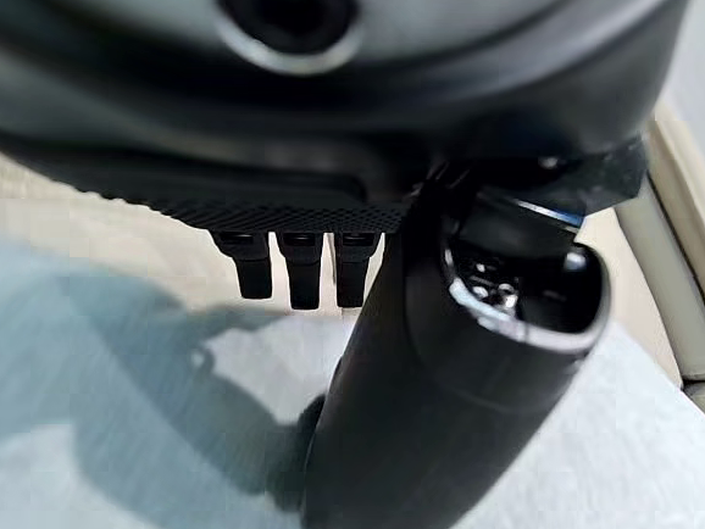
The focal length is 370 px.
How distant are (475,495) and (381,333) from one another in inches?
1.67

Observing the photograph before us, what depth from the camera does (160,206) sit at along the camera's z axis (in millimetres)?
79

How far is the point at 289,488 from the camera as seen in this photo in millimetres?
109

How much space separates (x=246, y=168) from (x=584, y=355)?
61mm

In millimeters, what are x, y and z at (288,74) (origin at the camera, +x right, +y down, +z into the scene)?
(-8, -25, 49)

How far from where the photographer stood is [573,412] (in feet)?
0.540

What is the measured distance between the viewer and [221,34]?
0.046m

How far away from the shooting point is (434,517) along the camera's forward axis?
0.267 ft

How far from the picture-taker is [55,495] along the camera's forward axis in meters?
0.092

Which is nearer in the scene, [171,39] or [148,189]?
[171,39]

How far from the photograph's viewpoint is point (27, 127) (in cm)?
5.5

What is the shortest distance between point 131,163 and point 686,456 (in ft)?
0.781

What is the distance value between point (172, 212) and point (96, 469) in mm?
74

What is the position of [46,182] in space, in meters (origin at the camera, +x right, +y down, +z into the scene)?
(-0.146, -0.039, 0.181)

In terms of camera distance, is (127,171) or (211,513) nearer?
(127,171)

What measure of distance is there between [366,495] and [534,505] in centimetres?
8.0

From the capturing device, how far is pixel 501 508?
4.74 inches

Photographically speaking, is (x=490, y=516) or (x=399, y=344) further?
(x=490, y=516)

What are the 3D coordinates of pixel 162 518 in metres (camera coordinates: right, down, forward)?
(-0.049, 0.065, 0.095)

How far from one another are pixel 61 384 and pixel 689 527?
23.0 cm

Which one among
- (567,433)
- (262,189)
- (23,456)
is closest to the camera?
(262,189)

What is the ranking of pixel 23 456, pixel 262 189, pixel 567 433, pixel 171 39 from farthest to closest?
pixel 567 433
pixel 23 456
pixel 262 189
pixel 171 39

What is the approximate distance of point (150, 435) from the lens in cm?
11.1
